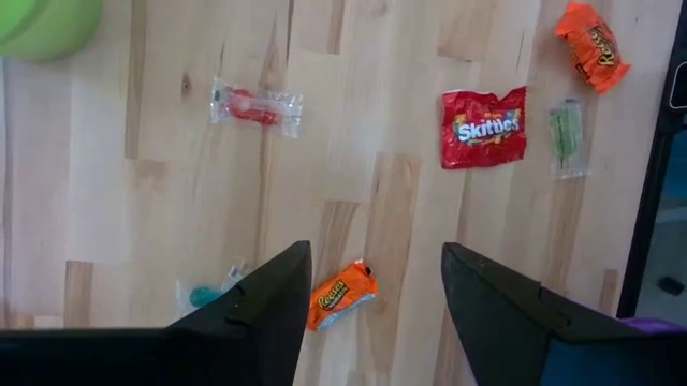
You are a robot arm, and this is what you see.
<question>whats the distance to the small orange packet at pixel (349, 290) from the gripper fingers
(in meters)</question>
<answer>approx. 0.216 meters</answer>
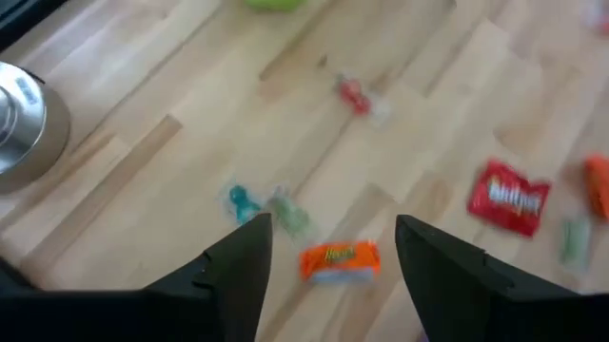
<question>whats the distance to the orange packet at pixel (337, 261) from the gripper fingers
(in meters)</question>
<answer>approx. 0.205 meters</answer>
